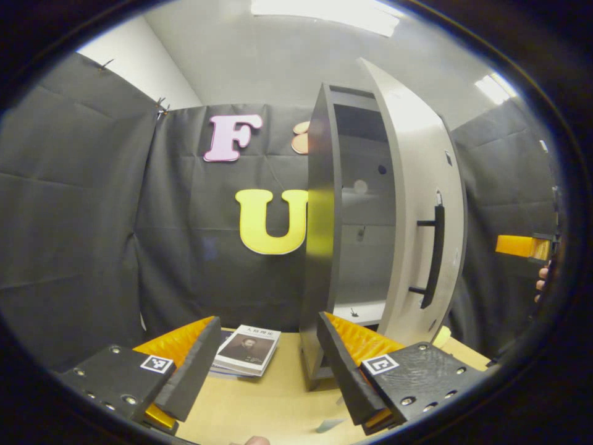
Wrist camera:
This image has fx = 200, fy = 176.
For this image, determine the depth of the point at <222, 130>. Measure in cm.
Close to 68 cm.

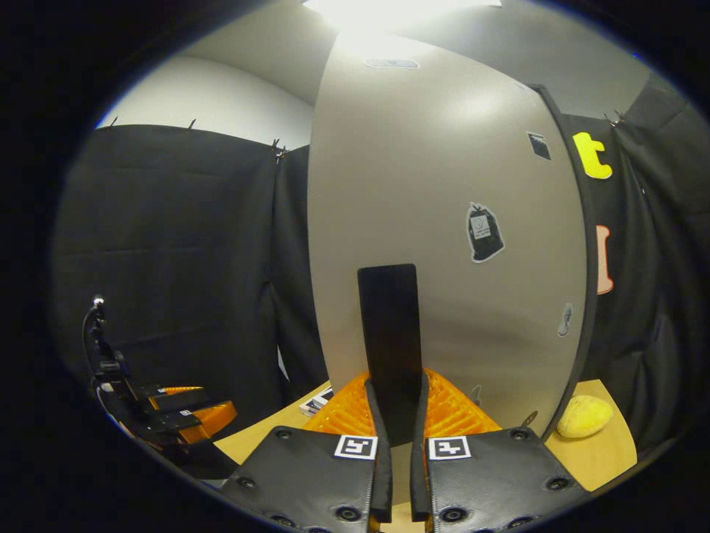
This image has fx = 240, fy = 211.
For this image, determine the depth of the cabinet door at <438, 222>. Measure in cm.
Close to 13 cm.

